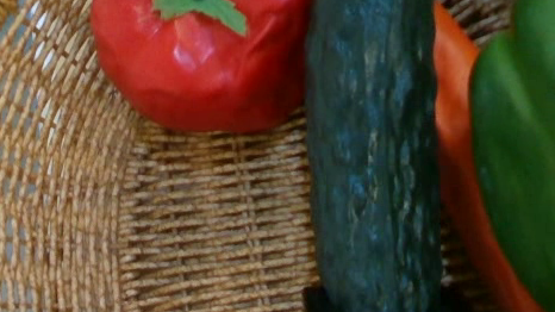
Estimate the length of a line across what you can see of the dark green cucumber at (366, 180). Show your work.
True size ≈ 2.8 cm
Edge pixels: (313, 185), (437, 174)
Apparent size = √((437 - 313)² + (185 - 174)²) = 124 px
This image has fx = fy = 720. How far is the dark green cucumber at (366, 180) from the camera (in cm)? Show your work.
Distance from the camera = focal length × true size / apparent size = 720 × 2.8 / 124 = 16.3 cm
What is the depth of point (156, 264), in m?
0.258
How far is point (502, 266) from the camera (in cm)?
18.6
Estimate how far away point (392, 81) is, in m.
0.158
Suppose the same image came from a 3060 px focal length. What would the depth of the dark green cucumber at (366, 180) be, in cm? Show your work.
Distance from the camera = focal length × true size / apparent size = 3060 × 2.8 / 124 = 69.1 cm
